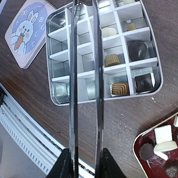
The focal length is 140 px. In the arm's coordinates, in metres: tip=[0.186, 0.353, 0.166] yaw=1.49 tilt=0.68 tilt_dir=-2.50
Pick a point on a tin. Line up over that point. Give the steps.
Tin: pixel (58, 94)
Where the gripper would land: (126, 117)
Gap right in the picture ≈ -0.111 m
Gap up in the picture ≈ 0.044 m
Picture right, in the arm's axes = (cos(yaw), sin(yaw)) = (cos(1.49), sin(1.49)) = (0.081, 0.997)
Picture up, in the arm's axes = (-sin(yaw), cos(yaw)) = (-0.997, 0.081)
Move = gap right * picture right + gap up * picture up = -0.111 * (0.081, 0.997) + 0.044 * (-0.997, 0.081) = (-0.053, -0.107) m
Goal = tip + move = (0.186, 0.353) + (-0.053, -0.107) = (0.133, 0.246) m
Distance to move = sqrt((-0.053)^2 + (-0.107)^2) = 0.119 m
Lined up already (within 0.02 m)? 0.119 >= 0.02, so no
